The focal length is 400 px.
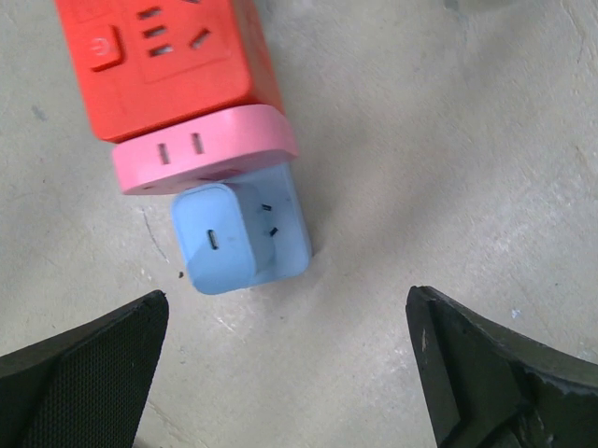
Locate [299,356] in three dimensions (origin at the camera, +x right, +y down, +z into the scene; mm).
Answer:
(0, 76, 229)

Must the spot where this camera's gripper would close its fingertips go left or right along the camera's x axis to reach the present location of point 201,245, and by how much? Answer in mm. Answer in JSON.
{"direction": "left", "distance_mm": 36}

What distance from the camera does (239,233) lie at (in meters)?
0.156

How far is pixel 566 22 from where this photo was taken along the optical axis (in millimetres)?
193

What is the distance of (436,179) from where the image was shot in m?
0.209

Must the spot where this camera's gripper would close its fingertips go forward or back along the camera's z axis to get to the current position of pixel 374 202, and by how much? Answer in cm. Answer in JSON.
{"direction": "forward", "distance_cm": 6.6}

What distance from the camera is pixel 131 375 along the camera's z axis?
11.7cm

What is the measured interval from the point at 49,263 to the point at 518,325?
0.272m

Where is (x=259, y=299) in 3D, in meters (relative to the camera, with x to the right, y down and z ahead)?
(-0.022, 0.043, 0.229)

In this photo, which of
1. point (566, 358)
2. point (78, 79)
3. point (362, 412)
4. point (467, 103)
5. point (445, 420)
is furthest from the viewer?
point (362, 412)

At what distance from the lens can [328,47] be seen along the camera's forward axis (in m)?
0.210

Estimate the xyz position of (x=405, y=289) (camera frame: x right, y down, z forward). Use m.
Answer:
(0.058, 0.036, 0.217)

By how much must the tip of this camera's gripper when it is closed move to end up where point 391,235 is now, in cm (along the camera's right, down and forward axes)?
(5.2, -1.9, 6.7)

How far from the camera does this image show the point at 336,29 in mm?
209

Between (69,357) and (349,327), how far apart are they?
0.522 ft

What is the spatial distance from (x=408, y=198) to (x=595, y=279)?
107 millimetres

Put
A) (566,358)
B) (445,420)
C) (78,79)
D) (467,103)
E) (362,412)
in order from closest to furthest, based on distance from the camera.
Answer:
1. (566,358)
2. (445,420)
3. (78,79)
4. (467,103)
5. (362,412)

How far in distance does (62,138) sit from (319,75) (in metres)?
0.152

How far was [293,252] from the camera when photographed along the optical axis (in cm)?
19.6

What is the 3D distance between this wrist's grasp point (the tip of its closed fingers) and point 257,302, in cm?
8.6

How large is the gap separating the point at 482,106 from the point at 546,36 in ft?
0.148

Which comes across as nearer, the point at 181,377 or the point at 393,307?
the point at 393,307

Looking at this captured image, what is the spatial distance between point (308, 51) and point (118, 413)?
0.601 feet

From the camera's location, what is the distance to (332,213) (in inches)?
8.59

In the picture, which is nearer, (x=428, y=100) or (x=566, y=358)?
(x=566, y=358)

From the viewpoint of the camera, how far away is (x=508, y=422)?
0.077m

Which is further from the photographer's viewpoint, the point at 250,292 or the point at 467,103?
the point at 250,292
